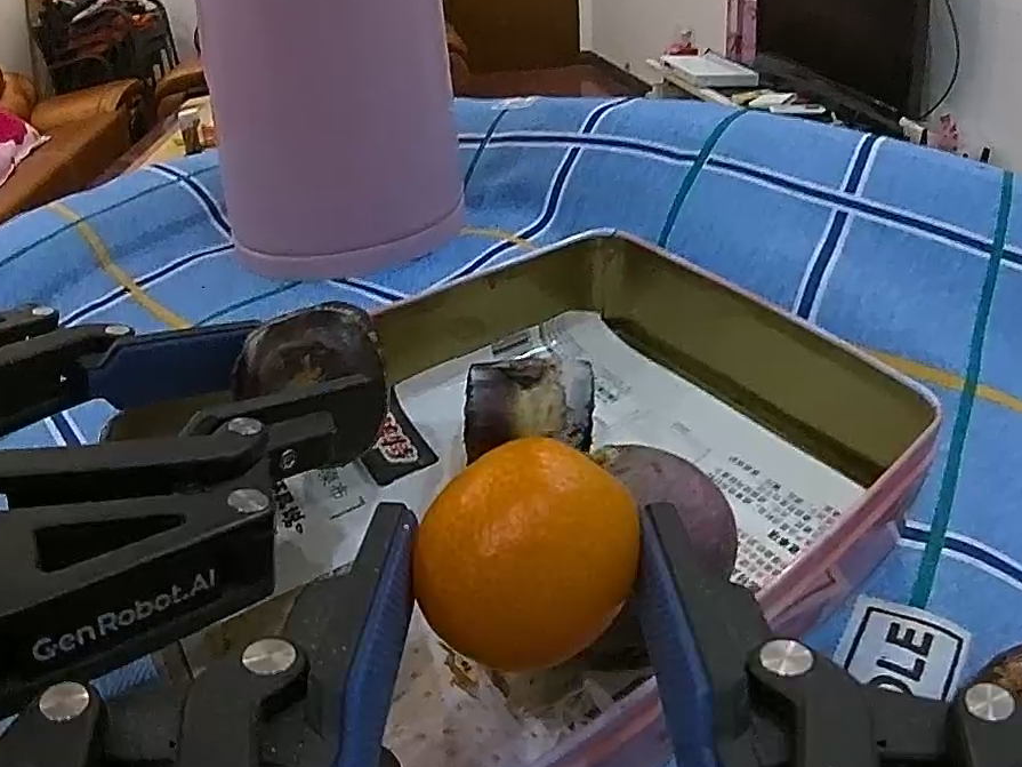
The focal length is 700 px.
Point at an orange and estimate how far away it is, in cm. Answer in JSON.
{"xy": [526, 546], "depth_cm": 10.2}
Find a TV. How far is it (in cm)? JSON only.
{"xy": [844, 5], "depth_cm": 155.5}
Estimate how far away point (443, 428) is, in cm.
23.7
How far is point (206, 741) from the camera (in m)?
0.061
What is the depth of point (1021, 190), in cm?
27.0
